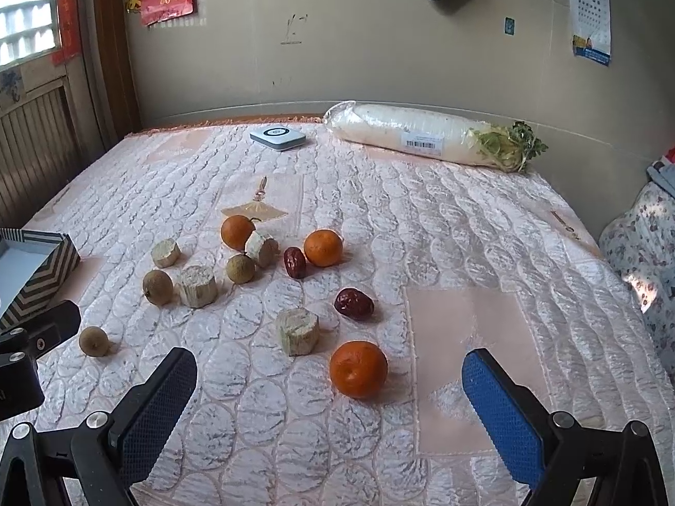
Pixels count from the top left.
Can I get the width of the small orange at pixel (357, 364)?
around 0.033 meters
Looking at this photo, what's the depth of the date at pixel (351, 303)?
around 0.222 meters
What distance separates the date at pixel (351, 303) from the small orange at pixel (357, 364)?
around 0.060 meters
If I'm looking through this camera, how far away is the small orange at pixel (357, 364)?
around 0.168 meters
